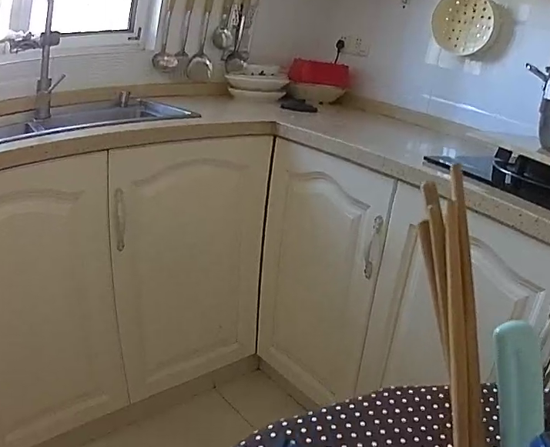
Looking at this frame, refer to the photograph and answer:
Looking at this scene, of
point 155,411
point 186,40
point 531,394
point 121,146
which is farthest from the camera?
point 186,40

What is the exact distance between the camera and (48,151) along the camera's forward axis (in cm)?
87.4

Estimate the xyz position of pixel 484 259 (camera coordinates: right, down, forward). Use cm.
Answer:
(36.5, 5.7, 77.1)

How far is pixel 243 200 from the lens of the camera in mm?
1220

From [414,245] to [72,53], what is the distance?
1205mm

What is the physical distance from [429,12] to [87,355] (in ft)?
4.720

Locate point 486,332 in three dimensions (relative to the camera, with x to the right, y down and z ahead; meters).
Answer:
(0.382, 0.194, 0.782)

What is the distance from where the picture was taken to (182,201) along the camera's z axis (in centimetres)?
111.1

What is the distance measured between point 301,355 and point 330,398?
0.143 metres

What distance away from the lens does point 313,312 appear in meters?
1.190

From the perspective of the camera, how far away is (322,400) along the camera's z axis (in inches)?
48.26

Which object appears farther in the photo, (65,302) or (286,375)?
(286,375)

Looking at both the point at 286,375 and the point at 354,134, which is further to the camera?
the point at 286,375

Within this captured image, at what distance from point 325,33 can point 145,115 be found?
88.7cm

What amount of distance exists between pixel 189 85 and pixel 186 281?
0.745 metres

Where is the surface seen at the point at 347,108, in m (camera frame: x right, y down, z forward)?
(0.235, -0.412, 1.639)

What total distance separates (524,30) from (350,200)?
30.49 inches

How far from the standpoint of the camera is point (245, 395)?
1355mm

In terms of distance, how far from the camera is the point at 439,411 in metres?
0.361

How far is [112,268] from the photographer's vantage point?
105.0 centimetres

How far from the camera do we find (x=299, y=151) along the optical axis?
1.143 m

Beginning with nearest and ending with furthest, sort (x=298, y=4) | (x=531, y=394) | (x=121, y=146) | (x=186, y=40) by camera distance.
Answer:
(x=531, y=394)
(x=121, y=146)
(x=186, y=40)
(x=298, y=4)

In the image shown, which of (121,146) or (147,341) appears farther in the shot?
(147,341)
